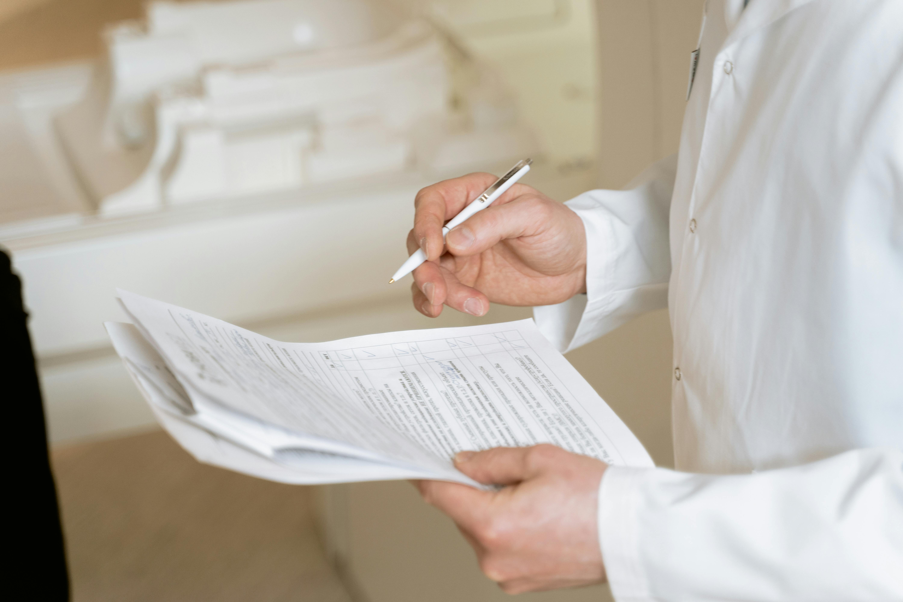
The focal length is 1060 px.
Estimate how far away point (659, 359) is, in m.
0.84
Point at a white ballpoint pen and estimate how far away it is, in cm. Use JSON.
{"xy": [467, 213], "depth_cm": 68.5}
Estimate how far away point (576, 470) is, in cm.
53.0
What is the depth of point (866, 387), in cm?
54.8
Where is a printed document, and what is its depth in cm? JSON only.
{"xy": [359, 399], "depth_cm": 57.9}
